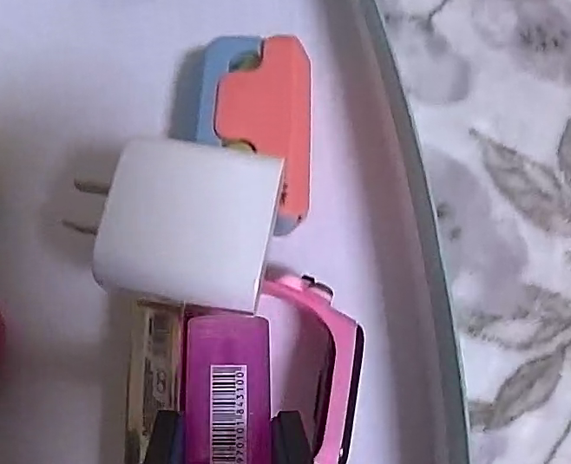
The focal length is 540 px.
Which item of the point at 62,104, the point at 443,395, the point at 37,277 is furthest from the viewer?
the point at 62,104

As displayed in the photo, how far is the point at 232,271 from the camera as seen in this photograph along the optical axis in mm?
123

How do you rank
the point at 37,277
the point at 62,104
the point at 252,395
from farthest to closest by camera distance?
1. the point at 62,104
2. the point at 37,277
3. the point at 252,395

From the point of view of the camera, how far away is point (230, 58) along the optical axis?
177 mm

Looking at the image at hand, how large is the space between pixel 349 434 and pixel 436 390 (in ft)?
0.105

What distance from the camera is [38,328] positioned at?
16.4 cm

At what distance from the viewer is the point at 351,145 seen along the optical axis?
0.618 feet

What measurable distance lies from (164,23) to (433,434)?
18.5cm

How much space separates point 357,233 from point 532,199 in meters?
0.071

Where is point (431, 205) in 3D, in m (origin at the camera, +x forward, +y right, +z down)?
(0.151, 0.042, -0.008)

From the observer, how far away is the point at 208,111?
0.170 meters

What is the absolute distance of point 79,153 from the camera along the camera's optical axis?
0.611 feet

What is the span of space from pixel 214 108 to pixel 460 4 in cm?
12.9

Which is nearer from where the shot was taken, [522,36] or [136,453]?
[136,453]

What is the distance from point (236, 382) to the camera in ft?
0.376

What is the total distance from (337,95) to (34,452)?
16.6 centimetres

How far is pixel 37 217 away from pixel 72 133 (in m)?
0.035

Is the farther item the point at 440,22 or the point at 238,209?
the point at 440,22

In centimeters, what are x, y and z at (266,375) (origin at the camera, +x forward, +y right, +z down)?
(11.9, -0.4, 3.3)

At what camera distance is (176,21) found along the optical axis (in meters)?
0.207

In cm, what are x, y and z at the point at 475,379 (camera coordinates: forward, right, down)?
(16.5, 6.4, 4.7)

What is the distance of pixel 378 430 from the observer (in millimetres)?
157
